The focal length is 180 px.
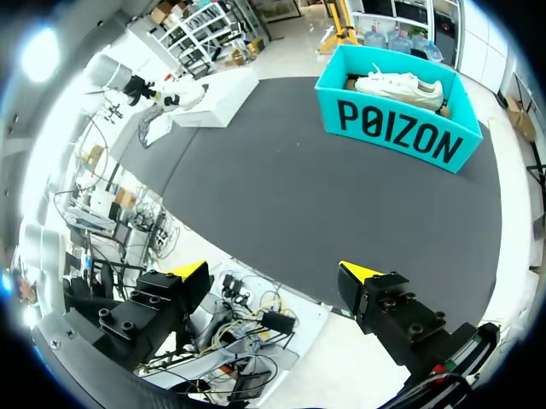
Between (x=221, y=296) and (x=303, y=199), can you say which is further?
(x=221, y=296)

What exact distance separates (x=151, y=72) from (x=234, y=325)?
525.3cm

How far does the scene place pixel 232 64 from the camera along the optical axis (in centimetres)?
257.5

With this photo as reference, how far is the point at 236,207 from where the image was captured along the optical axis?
0.499 meters

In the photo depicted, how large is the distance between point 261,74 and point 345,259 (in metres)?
2.674

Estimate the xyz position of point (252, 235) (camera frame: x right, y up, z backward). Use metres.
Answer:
(-0.057, -0.087, -0.452)

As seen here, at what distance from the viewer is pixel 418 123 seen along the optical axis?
0.259 m

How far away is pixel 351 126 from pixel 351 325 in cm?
102.6

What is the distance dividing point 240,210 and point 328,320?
870 millimetres

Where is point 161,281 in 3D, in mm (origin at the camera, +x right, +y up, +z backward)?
(-57, -41, -72)

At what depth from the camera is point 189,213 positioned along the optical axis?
22.32 inches

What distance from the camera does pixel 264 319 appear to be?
0.928 metres

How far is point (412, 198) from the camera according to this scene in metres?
0.331

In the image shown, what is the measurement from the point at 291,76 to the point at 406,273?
234.5cm

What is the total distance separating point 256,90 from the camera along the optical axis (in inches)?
26.69

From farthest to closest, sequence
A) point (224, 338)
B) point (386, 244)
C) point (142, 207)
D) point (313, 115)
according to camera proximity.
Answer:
1. point (142, 207)
2. point (224, 338)
3. point (313, 115)
4. point (386, 244)

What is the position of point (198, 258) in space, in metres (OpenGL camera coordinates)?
(-0.658, -0.496, -1.411)

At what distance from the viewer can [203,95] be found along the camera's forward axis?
0.613m

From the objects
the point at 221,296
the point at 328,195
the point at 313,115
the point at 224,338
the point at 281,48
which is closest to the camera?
the point at 328,195

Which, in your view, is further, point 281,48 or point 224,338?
point 281,48

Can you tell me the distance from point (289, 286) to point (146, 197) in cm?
232.2

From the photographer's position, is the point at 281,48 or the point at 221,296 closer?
the point at 221,296

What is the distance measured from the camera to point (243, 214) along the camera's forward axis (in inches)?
19.00
